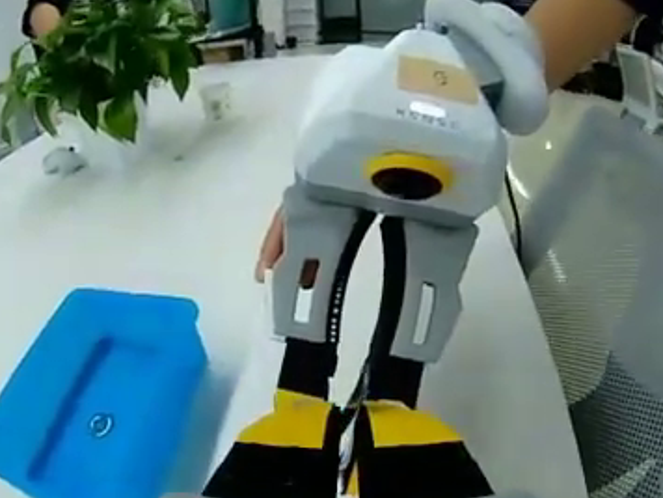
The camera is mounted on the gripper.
Tell me the distance from the camera to the spot at (414, 388). Answer in centimetres. Answer in a sentence.
Answer:
That's 15.5 centimeters.
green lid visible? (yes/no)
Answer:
No
